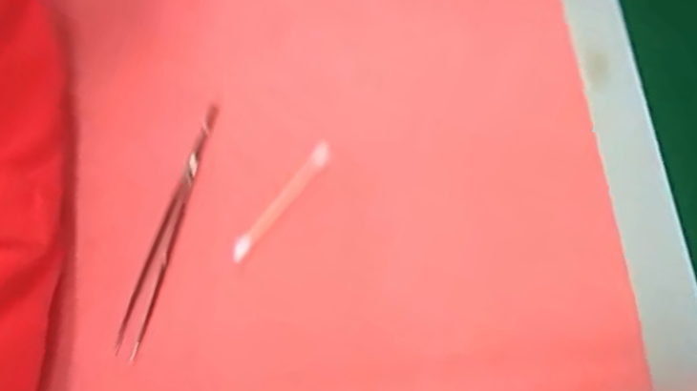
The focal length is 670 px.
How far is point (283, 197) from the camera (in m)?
0.331
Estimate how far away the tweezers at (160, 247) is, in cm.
33.1
